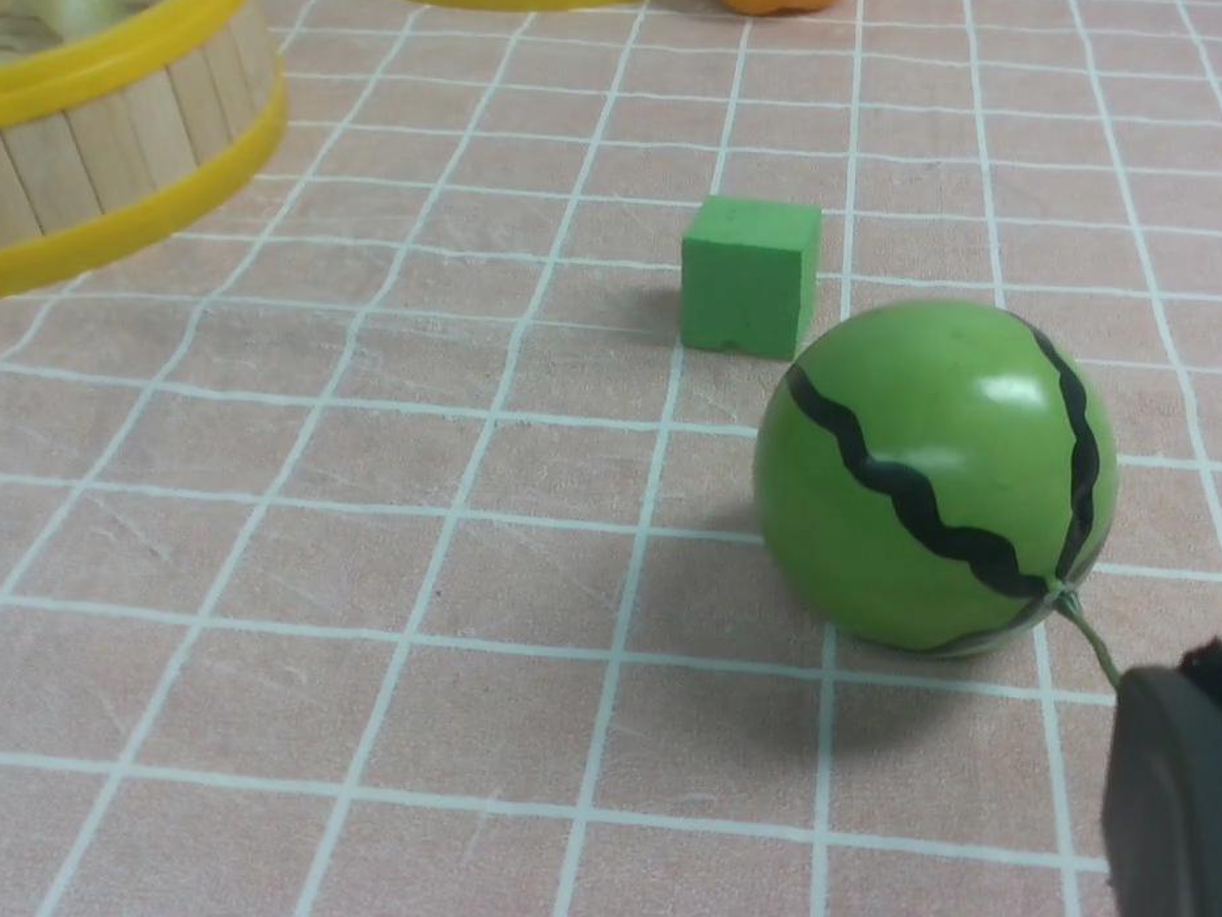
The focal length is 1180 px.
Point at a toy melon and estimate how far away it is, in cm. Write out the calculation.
Location: (935, 473)
Opposite edges: (754, 487), (1116, 492)
Size in the image = sqrt((1116 - 754)**2 + (492 - 487)**2) = 362 px
Real size ~ 7.3 cm
Distance from the camera = focal length * real size / size in the image = 1180 * 7.3 / 362 = 23.8 cm
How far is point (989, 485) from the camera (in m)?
0.223
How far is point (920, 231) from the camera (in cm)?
40.8
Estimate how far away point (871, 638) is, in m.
0.253
